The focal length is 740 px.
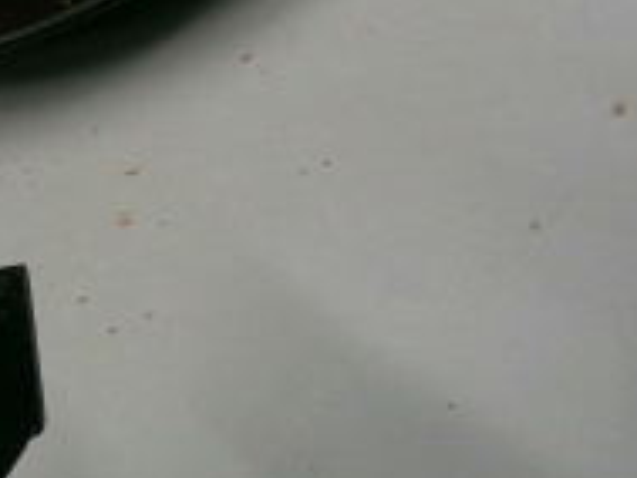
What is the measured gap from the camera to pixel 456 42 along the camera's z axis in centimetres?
16.2

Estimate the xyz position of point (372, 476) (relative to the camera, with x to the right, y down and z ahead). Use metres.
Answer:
(0.008, 0.037, 0.114)

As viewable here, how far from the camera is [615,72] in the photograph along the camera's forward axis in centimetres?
14.6

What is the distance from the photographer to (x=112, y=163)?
167 mm

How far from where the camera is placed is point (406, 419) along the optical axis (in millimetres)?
118

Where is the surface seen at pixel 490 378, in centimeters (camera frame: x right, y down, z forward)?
(2.8, 2.2, 11.8)

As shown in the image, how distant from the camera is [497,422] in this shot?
114mm

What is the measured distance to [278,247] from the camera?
0.468ft

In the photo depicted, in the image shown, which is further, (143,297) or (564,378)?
(143,297)

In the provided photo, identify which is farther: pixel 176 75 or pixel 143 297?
pixel 176 75

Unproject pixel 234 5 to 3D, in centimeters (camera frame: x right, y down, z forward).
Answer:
(-2.2, -6.1, 18.9)

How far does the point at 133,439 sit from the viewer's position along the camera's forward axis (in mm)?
128

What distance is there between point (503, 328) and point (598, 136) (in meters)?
0.04

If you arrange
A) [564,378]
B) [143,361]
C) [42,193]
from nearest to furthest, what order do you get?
[564,378], [143,361], [42,193]

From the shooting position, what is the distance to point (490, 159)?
14.2 centimetres

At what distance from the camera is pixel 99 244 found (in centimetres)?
15.4

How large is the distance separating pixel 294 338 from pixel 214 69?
78 millimetres

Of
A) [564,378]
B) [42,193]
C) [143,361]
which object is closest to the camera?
[564,378]

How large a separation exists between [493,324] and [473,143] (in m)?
0.04

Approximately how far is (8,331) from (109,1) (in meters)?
0.10

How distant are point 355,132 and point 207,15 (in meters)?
0.06

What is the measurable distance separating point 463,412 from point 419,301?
0.02 meters

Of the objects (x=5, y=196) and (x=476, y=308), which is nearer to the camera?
(x=476, y=308)
